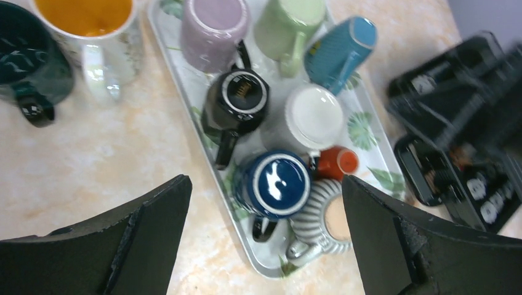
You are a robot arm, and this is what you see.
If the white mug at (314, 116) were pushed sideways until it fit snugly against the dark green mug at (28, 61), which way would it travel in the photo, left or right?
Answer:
Left
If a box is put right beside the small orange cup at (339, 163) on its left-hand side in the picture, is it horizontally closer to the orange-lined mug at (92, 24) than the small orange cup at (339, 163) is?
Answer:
Yes
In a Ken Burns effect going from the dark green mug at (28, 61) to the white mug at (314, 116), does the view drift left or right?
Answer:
Right
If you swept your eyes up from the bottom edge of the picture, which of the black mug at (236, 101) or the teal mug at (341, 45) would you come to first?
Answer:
The black mug
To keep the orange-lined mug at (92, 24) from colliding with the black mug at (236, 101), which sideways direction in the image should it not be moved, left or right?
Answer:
Right
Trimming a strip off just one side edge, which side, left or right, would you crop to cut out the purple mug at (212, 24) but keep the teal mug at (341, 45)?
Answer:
Left
